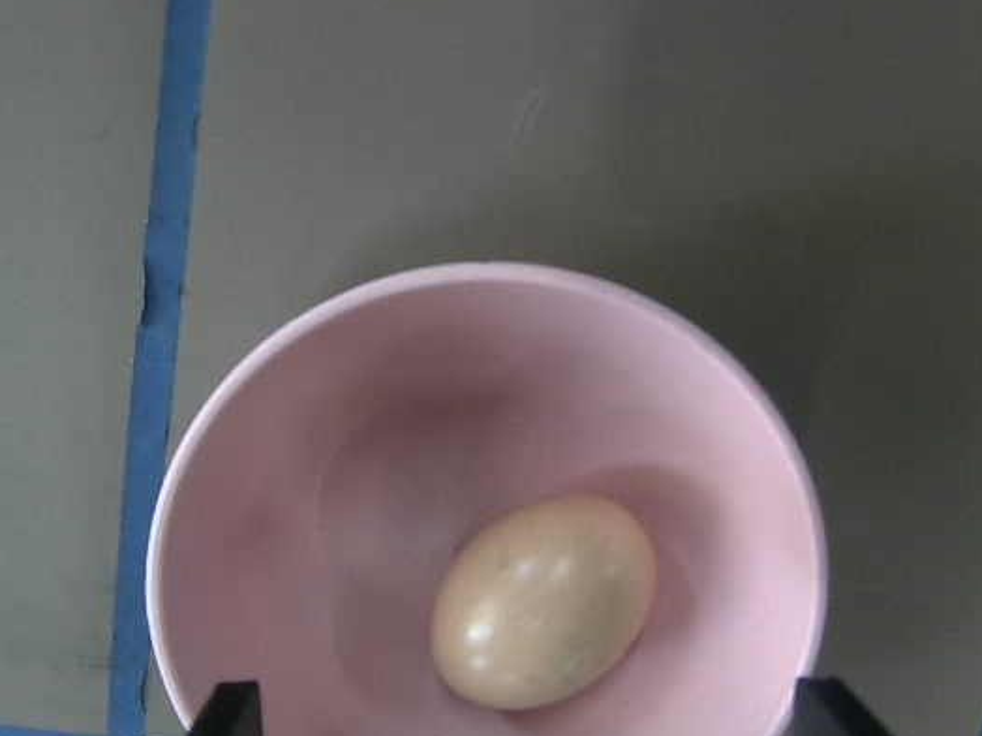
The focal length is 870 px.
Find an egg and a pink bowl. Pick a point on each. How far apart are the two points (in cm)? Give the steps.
Egg: pixel (547, 596), depth ≈ 19.5 cm
Pink bowl: pixel (438, 398), depth ≈ 20.8 cm
Offset across the image ≈ 5.1 cm
Depth offset = 20.8 − 19.5 = 1.3 cm
Total distance = √(offset across the image² + depth offset²) = √(5.1² + 1.3²) = 5.3 cm
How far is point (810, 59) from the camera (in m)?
0.203
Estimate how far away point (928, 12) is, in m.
0.201
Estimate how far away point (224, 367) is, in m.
0.216
